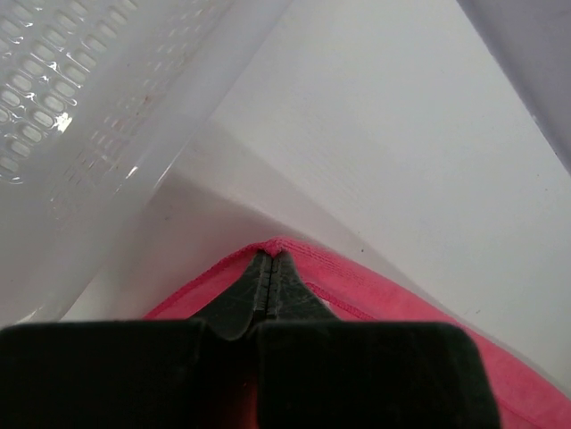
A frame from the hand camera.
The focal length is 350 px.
depth from camera for pixel column 235, row 318
Report lengths in cm.
about 8cm
Let me know whether pixel column 328, row 223 is farther from the camera than 40cm.
no
Please compare pixel column 500, row 197 and pixel column 271, row 174 and say which is nearer to the camera.
pixel column 271, row 174
